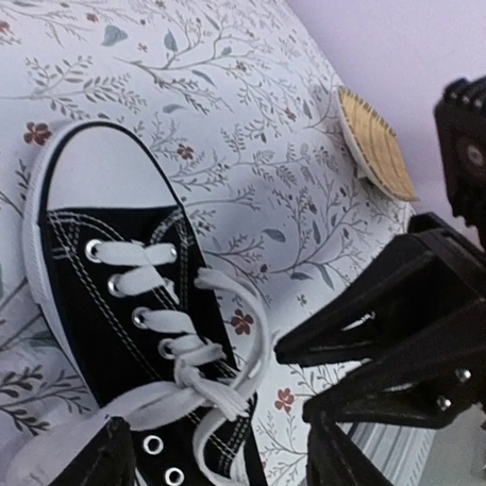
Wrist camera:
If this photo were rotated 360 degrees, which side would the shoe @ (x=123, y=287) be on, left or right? left
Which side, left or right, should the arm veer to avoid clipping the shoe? right
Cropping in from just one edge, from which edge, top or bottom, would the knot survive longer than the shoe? top
